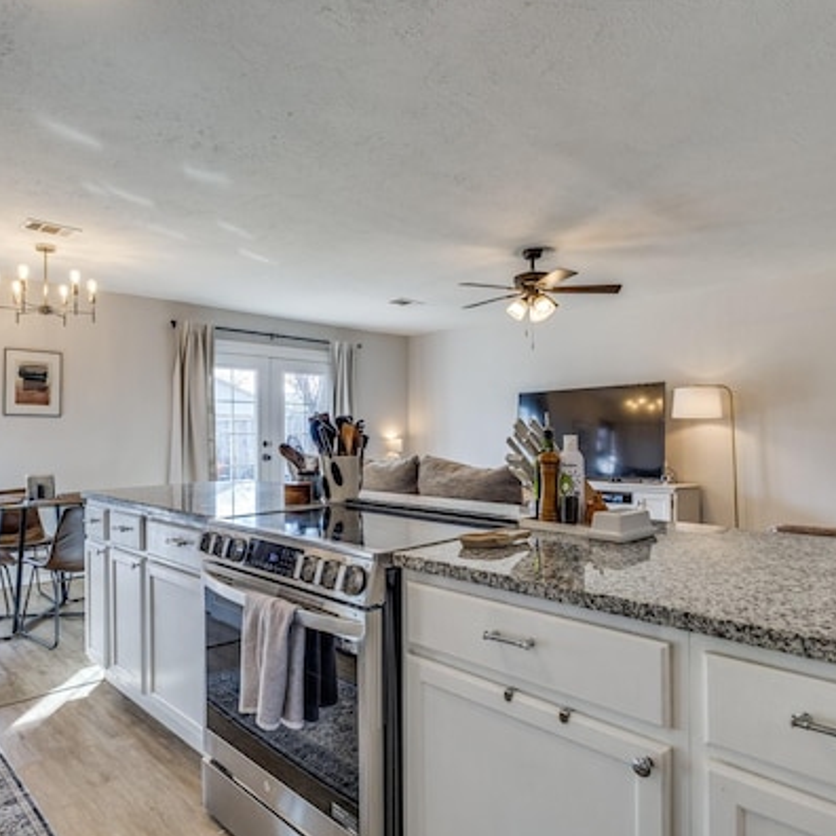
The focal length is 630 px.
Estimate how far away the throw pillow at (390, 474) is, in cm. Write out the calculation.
Edges: (362, 473), (418, 473)
Physical size ~ 32.7 cm
Size in the image = 418 - 362 = 56 px
Depth = focal length * physical size / size in the image = 630 * 32.7 / 56 = 367.9 cm
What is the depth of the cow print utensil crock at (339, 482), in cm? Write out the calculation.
Edges: (339, 455), (339, 503)
Physical size ~ 19.0 cm
Size in the image = 503 - 455 = 48 px
Depth = focal length * physical size / size in the image = 630 * 19.0 / 48 = 249.4 cm
